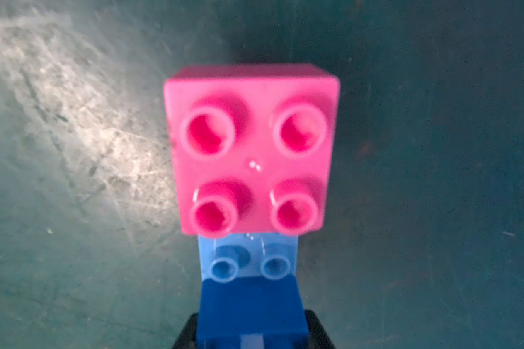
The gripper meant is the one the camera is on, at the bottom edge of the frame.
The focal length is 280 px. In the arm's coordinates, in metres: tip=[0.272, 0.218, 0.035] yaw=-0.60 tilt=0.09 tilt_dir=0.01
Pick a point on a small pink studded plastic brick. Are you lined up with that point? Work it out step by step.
Small pink studded plastic brick: at (250, 117)
Spot straight below the gripper: (258, 345)
Gap right in the picture ≈ -0.004 m
Gap up in the picture ≈ 0.072 m
Picture right, in the arm's axes = (cos(yaw), sin(yaw)) = (cos(-0.60), sin(-0.60)) = (0.825, -0.565)
Picture up, in the arm's axes = (-sin(yaw), cos(yaw)) = (0.565, 0.825)
Move = gap right × picture right + gap up × picture up = -0.004 × (0.825, -0.565) + 0.072 × (0.565, 0.825) = (0.037, 0.062) m
Goal = tip + move = (0.272, 0.218) + (0.037, 0.062) = (0.309, 0.280) m
Length of the move = √(0.037² + 0.062²) = 0.072 m
Lined up (within 0.02 m)? 0.072 ≥ 0.02, so no
